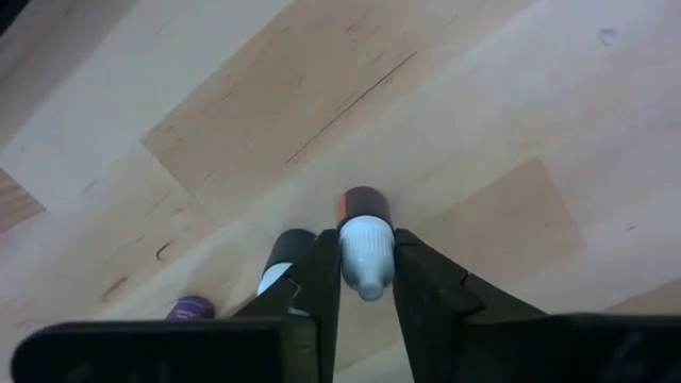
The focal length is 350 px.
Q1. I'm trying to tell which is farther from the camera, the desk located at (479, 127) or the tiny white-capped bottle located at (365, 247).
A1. the desk

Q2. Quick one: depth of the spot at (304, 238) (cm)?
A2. 12.8 cm

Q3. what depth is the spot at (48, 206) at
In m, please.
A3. 0.139 m

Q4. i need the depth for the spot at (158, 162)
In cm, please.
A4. 12.8 cm

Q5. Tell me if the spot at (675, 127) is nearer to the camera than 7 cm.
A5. no

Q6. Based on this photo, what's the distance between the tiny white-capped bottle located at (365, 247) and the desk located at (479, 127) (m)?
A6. 0.058 m

